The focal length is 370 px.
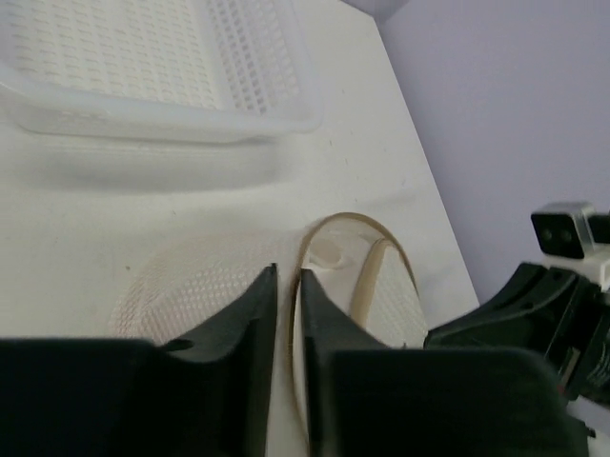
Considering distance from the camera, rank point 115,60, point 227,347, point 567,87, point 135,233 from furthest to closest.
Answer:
point 567,87, point 115,60, point 135,233, point 227,347

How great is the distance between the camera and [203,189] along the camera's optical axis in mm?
363

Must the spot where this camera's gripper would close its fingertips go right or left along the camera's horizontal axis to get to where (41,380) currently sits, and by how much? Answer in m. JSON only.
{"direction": "left", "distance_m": 0.017}

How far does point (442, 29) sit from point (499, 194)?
343 millimetres

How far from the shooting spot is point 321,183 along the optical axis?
49.0 centimetres

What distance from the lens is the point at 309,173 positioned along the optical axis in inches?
18.86

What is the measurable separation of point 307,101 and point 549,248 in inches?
9.82

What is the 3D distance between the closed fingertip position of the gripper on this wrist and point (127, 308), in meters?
0.19

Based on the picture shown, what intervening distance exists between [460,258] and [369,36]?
46.8 centimetres

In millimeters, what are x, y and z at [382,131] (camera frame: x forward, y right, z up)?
(647, 137, 172)

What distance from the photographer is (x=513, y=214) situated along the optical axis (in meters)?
0.69

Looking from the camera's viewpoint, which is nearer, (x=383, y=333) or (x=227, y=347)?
(x=227, y=347)

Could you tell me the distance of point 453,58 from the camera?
2.371ft

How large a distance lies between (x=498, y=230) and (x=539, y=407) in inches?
30.23

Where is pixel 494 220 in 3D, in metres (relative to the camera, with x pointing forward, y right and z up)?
(0.714, 0.367, 0.020)

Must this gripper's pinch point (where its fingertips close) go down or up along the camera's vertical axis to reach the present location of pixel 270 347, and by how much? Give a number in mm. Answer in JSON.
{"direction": "down", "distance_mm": 21}

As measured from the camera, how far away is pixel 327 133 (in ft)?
1.75

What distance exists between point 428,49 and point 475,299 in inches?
19.96

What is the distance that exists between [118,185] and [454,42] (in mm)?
689

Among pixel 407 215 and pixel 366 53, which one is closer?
pixel 407 215

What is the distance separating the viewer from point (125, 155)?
0.32m

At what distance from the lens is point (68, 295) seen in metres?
0.26

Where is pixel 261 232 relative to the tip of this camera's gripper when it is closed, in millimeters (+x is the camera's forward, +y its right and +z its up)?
(246, -38, 16)

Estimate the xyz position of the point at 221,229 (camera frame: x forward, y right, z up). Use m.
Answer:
(0.363, -0.080, 0.001)

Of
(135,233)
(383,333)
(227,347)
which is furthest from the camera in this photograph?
(135,233)

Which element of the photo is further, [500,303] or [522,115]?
[522,115]

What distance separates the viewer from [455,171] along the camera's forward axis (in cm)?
75.1
